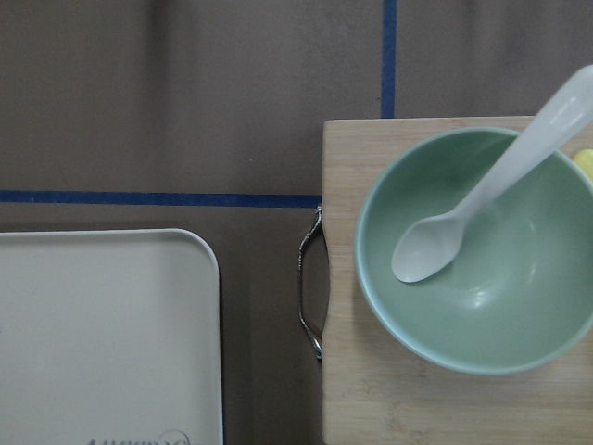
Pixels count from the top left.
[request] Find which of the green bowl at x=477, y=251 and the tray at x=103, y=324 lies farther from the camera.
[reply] the tray
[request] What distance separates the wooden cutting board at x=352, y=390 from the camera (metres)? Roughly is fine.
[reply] 0.31 m
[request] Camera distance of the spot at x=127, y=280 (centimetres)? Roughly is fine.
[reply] 35 cm
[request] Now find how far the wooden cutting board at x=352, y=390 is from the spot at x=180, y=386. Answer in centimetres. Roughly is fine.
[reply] 14 cm
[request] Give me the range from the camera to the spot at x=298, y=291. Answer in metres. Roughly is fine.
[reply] 0.33 m
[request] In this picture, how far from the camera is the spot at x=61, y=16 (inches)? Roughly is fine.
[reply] 14 in
